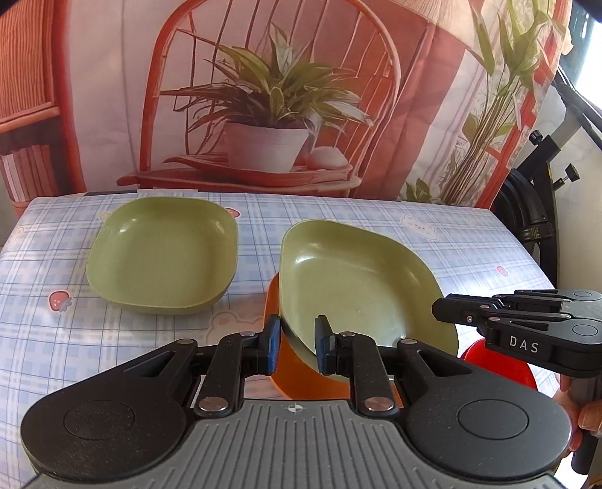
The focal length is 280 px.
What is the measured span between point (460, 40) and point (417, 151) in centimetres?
27.5

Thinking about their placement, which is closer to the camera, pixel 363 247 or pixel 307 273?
pixel 307 273

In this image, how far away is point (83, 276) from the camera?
0.23m

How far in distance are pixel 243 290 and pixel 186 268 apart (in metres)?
0.06

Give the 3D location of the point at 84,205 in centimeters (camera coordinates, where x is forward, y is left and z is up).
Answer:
(30.9, 29.5, 6.7)

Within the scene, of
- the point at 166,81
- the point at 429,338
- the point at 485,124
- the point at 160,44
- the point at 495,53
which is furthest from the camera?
the point at 485,124

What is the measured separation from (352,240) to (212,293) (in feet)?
0.44

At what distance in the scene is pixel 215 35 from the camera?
291 millimetres

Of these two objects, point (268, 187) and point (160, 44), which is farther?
point (268, 187)

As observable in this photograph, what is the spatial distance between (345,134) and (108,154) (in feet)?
1.38

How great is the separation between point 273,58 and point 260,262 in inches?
11.76

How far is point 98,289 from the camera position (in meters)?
0.20

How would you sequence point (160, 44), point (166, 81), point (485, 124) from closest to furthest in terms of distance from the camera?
point (160, 44) < point (166, 81) < point (485, 124)

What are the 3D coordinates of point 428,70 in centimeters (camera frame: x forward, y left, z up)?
(39.6, -24.6, 34.0)

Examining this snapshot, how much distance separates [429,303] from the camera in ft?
0.71

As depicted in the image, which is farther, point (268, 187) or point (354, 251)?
point (268, 187)

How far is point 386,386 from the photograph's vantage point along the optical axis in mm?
66

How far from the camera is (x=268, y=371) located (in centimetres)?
9.7

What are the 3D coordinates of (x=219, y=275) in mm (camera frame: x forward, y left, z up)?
(268, 74, -20)

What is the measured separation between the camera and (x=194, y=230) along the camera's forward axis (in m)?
0.30

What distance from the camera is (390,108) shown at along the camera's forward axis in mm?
453

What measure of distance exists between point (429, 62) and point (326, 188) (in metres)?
0.33

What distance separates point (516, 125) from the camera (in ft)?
1.72
